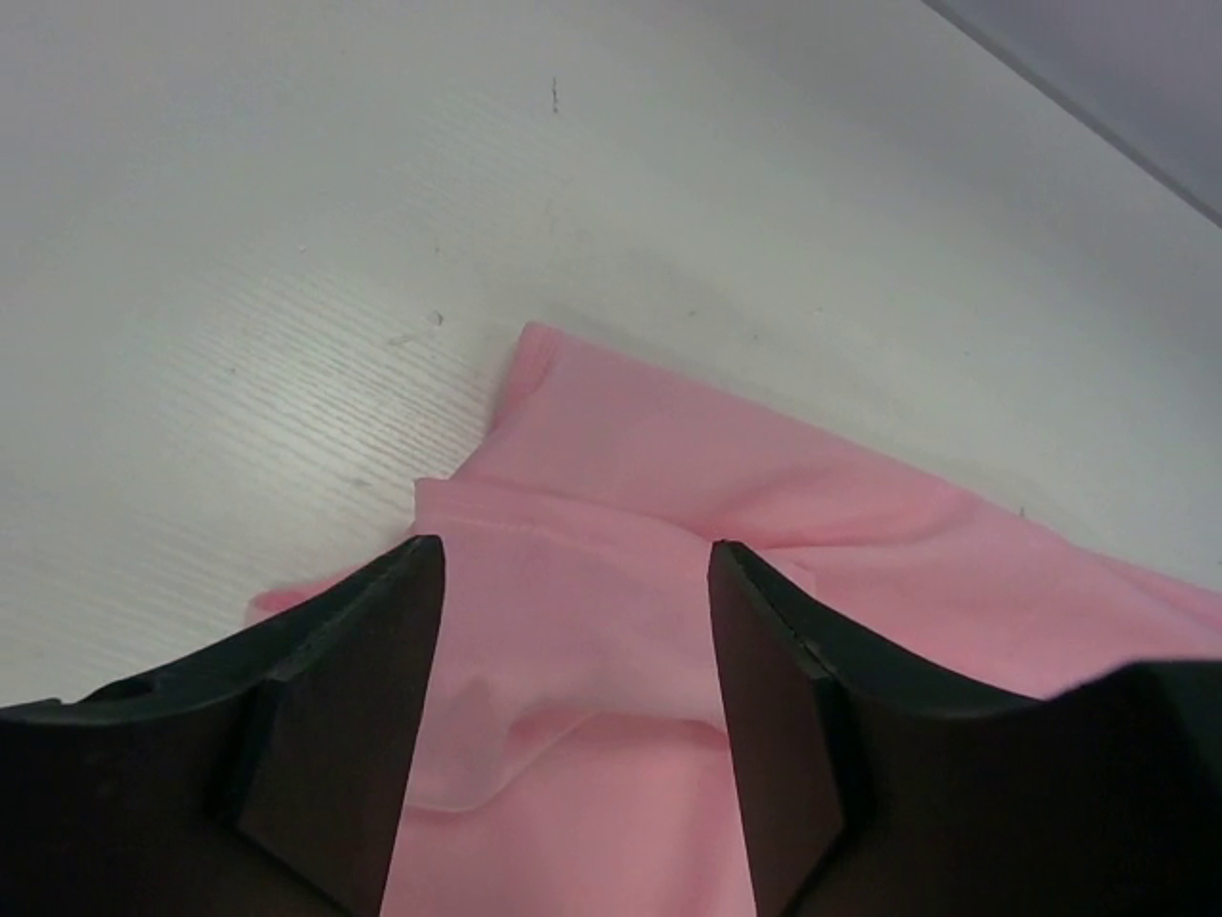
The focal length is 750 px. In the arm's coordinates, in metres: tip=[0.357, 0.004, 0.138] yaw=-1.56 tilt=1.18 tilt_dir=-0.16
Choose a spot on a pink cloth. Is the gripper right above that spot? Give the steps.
Pink cloth: at (569, 791)
Spot straight below the gripper: (480, 596)
Offset right in the image: about 0.040 m
Offset up in the image: about -0.063 m
Image right, in the arm's axes = (cos(yaw), sin(yaw)) = (cos(-1.56), sin(-1.56)) = (0.011, -1.000)
Image up, in the arm's axes = (-sin(yaw), cos(yaw)) = (1.000, 0.011)
Move = offset right * image right + offset up * image up = 0.040 * (0.011, -1.000) + (-0.063) * (1.000, 0.011) = (-0.063, -0.041) m
New position = tip + move = (0.357, 0.004) + (-0.063, -0.041) = (0.294, -0.037) m
Distance to move = sqrt((-0.063)^2 + (-0.041)^2) = 0.075 m
Lined up (within 0.02 m)? 0.075 >= 0.02, so no
